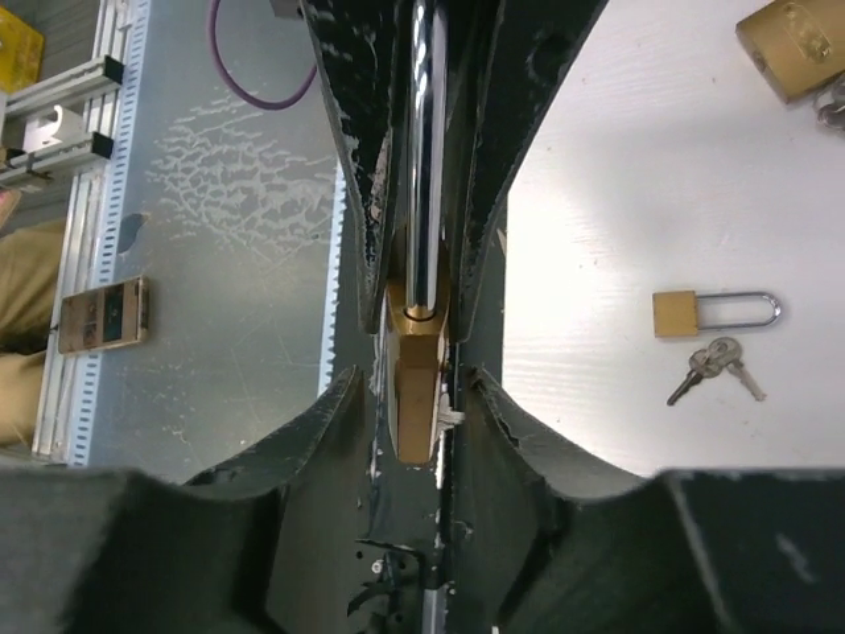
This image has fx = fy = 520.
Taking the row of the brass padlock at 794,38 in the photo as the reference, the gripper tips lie below it.
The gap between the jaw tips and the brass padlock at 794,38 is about 35.4 centimetres.
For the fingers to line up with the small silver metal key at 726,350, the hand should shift 19.8 centimetres right.
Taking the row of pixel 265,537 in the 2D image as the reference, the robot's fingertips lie above it.
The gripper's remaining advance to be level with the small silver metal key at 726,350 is 11.0 centimetres.
